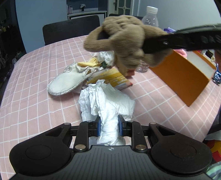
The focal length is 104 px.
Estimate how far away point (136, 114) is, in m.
0.232
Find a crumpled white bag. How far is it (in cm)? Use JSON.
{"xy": [106, 56], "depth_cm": 30.0}
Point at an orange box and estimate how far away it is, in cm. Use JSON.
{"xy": [182, 74], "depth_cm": 23.9}
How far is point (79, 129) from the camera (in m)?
0.081
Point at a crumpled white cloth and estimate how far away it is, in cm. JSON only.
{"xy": [107, 101], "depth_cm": 14.1}
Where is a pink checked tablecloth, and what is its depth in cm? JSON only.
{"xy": [31, 96], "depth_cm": 24.6}
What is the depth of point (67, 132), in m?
0.076
